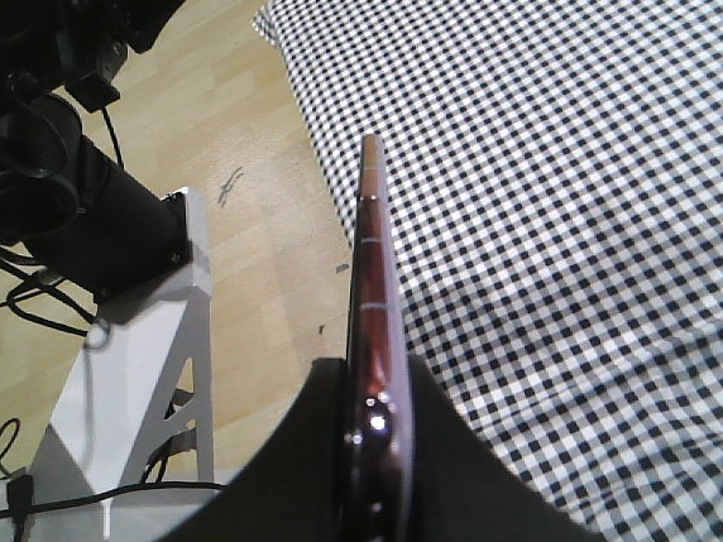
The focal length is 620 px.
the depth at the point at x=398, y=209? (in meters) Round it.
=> 0.80
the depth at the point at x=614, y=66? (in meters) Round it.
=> 0.77
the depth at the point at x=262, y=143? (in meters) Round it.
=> 1.72
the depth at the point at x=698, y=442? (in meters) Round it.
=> 0.54
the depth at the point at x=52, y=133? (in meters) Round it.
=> 0.45
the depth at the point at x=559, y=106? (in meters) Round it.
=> 0.77
